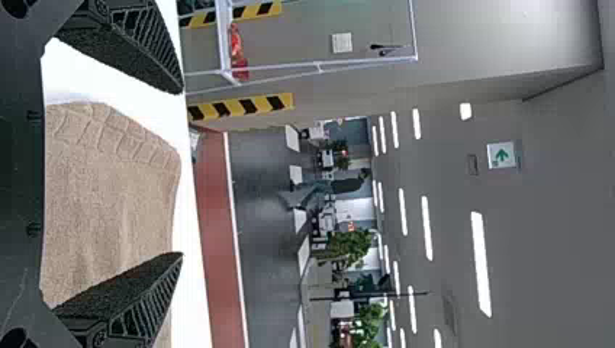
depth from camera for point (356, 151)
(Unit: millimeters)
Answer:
Along the camera's viewing axis, point (356, 151) is 9300 millimeters out.
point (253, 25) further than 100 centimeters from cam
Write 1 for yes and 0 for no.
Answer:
1
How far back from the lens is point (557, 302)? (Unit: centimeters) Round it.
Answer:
The camera is separated from point (557, 302) by 250 centimeters.
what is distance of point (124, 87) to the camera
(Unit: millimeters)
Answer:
The depth of point (124, 87) is 409 millimeters.
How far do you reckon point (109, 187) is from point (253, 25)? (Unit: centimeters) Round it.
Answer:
The 3D distance between point (109, 187) and point (253, 25) comes to 202 centimeters.
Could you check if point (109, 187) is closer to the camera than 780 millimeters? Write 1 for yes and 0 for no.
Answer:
1
